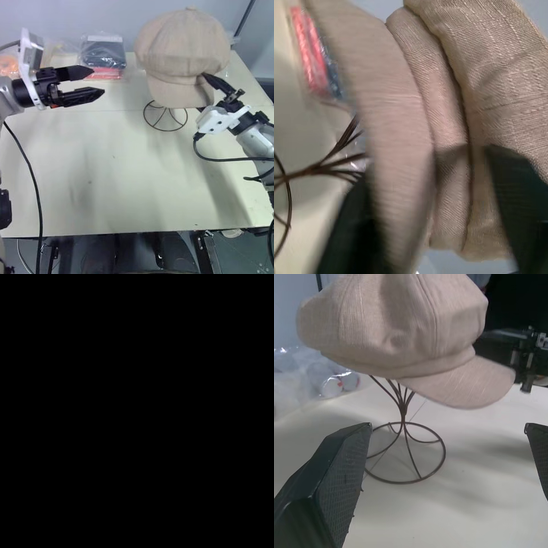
**Question:** What's farther from the viewpoint: the cap at (394, 325) or the point at (349, 507)?
**Answer:** the cap at (394, 325)

**Question:** Looking at this photo, what's the depth of the point at (408, 368), in cm? A rough figure will do. Say it as you would aloud.
**Answer:** twenty-two centimetres

**Question:** Given the point at (290, 427) and the point at (412, 340), return the one farther from the camera.
**Answer:** the point at (290, 427)

**Question:** Can you tell me which is farther away, the point at (392, 433) or the point at (419, 304)?
**Answer:** the point at (392, 433)

**Question:** The point at (413, 458) is how far from the camera, in cm? A rough figure will do. Say it as you would aloud.
**Answer:** thirty-seven centimetres

**Question:** Report the point-to-point distance between the cap at (394, 325) and the point at (412, 340). [cm] A rough figure will do. Say it as you would aloud.
**Answer:** two centimetres

